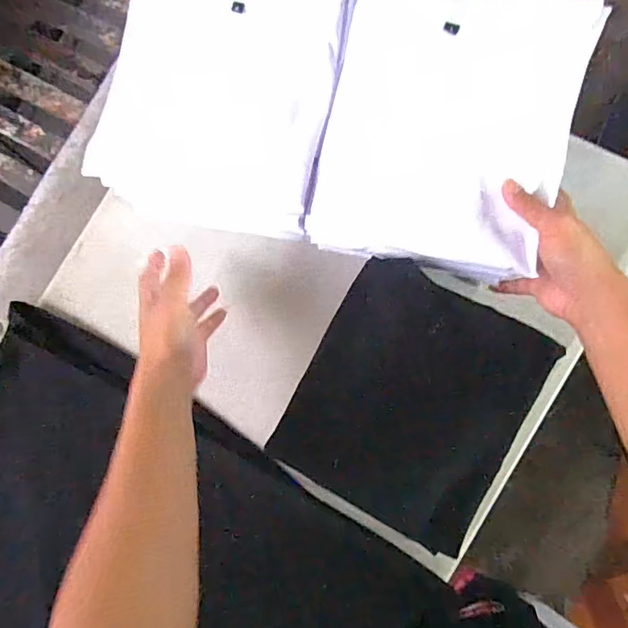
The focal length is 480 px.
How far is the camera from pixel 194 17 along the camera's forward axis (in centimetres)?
50.8

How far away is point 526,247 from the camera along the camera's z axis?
0.432 metres

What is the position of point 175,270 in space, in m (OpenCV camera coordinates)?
(-0.121, -0.037, 0.426)

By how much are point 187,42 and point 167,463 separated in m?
0.421

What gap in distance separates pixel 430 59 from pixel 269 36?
0.545 ft

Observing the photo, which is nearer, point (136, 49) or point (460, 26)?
point (460, 26)

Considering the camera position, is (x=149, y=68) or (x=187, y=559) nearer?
(x=187, y=559)

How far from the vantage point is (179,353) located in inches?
16.56

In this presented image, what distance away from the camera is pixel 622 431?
37.0 cm

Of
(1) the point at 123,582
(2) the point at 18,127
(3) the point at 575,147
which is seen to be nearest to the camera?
(1) the point at 123,582

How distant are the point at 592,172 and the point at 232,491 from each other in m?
0.555

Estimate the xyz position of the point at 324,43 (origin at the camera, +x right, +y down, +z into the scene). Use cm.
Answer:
(1.1, -26.8, 48.9)

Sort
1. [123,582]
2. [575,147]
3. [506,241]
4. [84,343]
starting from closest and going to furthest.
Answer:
[123,582] → [506,241] → [575,147] → [84,343]

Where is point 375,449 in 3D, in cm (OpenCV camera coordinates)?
(6.8, 14.9, 51.2)

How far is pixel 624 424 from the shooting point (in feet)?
1.209

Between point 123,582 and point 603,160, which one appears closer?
point 123,582

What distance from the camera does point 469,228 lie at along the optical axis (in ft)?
1.524

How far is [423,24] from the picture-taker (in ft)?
1.520

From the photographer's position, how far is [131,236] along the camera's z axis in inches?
23.53

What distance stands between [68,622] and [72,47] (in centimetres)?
207.3

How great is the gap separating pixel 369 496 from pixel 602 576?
1144mm

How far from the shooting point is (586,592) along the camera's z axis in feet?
4.139

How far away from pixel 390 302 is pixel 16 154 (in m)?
1.701
